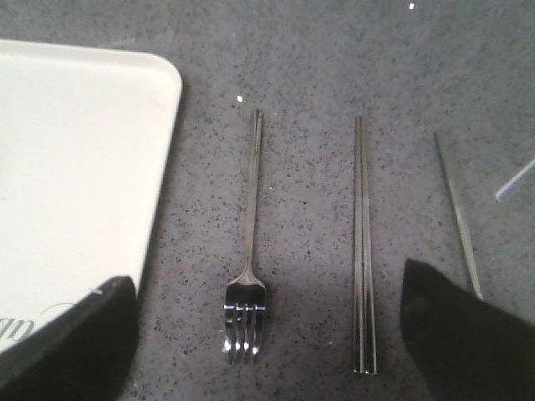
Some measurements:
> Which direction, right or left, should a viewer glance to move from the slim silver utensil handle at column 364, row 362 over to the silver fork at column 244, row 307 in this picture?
left
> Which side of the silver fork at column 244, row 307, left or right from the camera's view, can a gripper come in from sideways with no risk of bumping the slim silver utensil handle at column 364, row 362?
left
